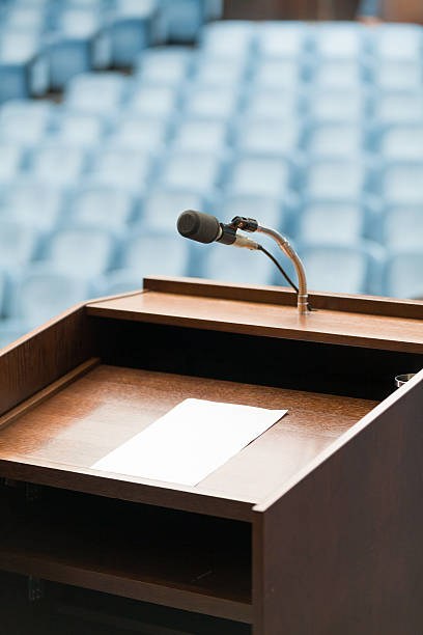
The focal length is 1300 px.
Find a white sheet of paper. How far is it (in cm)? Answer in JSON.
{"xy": [190, 441], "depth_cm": 222.2}
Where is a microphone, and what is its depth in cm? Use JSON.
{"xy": [210, 230], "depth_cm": 230.3}
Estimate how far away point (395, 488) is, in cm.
215.6
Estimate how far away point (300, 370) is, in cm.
263.8
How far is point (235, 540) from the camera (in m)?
2.344
